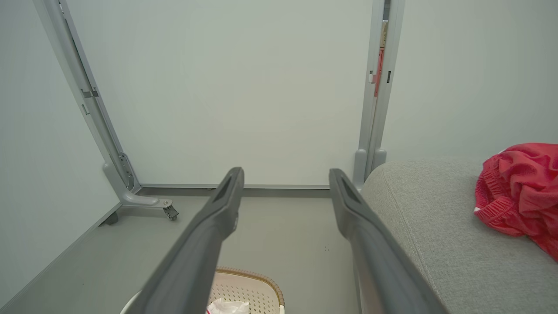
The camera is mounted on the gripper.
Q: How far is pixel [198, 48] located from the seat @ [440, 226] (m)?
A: 0.761 meters
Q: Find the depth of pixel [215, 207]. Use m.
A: 0.084 meters
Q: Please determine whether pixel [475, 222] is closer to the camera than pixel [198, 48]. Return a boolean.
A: True
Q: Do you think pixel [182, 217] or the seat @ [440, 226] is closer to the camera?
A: The seat @ [440, 226]
